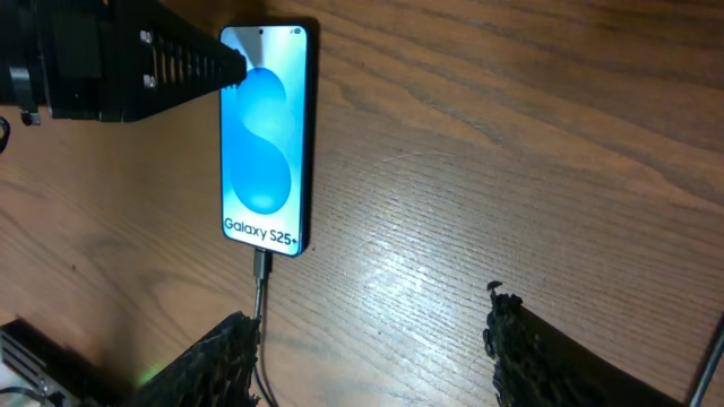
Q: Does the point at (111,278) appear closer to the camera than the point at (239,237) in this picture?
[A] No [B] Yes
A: [A]
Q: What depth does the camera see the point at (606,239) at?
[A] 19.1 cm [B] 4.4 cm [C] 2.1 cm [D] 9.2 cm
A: [A]
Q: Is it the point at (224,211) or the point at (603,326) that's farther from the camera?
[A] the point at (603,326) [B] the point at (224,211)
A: [B]
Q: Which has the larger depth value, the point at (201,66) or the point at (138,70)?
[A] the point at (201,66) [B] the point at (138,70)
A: [A]
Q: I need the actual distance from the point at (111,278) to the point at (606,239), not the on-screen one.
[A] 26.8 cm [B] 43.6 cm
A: [B]
